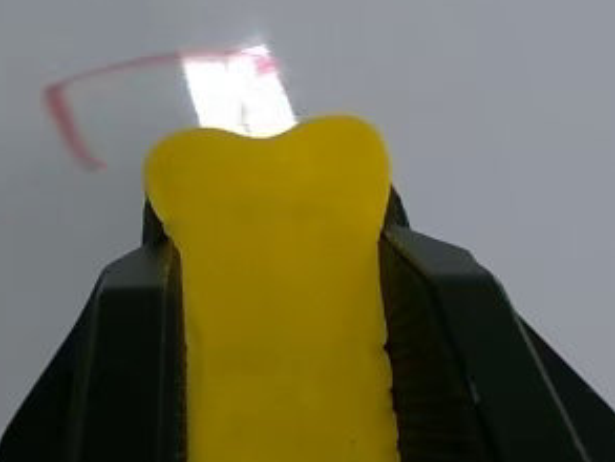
What is the depth value of the eraser at pixel x=276, y=320 in cm? Tell me briefly.
Close to 9.1 cm.

How much is the distance from the point at x=523, y=412 to the eraser at pixel x=276, y=320 in cm? Tell me briefly.
Around 3.1 cm, point to point.

Estimate the camera's range to the point at x=475, y=265. I need it in cm. Tell me briefly.
Depth: 8.5 cm.

How far is the point at x=164, y=452 from where the picture was taken in cm? Tell me briefly.
It's about 6.3 cm away.

Would you say the point at x=523, y=412 or the point at x=301, y=318 is farther from the camera? Tell me briefly.
That would be the point at x=301, y=318.

Depth of the point at x=496, y=362 from the viewer in cm? Tell me briefly.
Estimated at 7.2 cm.

What's the camera depth reading for the point at x=229, y=7 in cm? Tell me briefly.
13.4 cm, roughly.

What is the depth value of the point at x=345, y=49 in cm? Tell me briefly.
13.4 cm from the camera.

